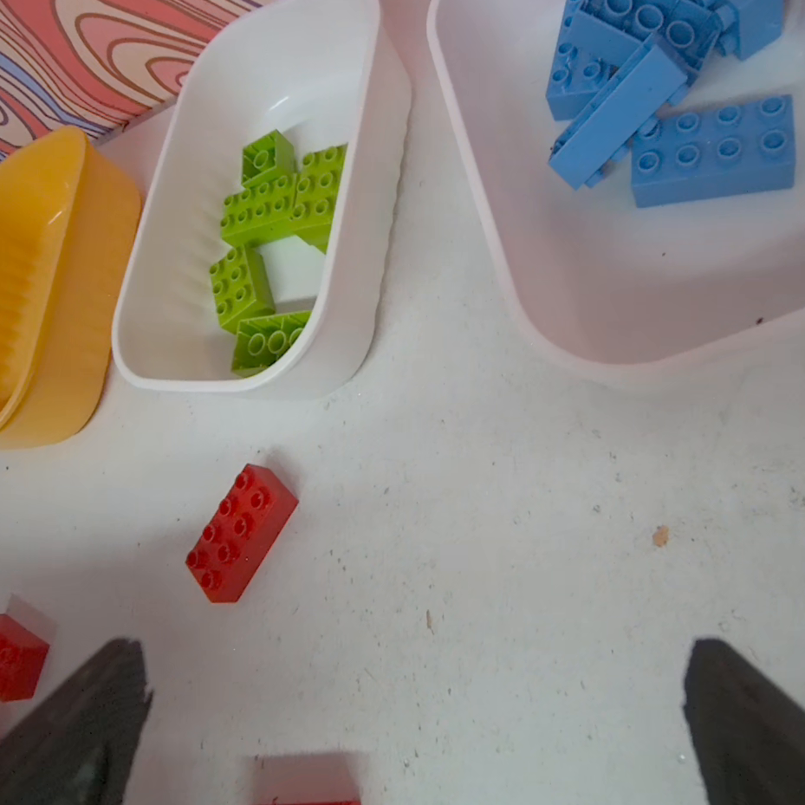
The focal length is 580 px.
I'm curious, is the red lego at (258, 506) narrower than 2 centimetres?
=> No.
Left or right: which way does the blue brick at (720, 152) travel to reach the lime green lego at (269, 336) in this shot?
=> left
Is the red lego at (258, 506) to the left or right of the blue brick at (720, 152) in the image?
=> left
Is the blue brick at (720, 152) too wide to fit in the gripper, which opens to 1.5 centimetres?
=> Yes.
